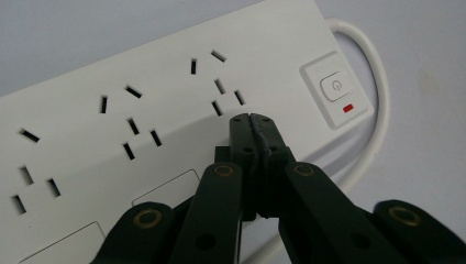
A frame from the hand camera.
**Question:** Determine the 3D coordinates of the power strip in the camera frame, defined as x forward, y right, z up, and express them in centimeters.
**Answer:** [10.4, -5.2, 0.1]

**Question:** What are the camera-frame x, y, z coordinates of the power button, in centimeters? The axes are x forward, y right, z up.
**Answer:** [12.9, 5.6, 2.6]

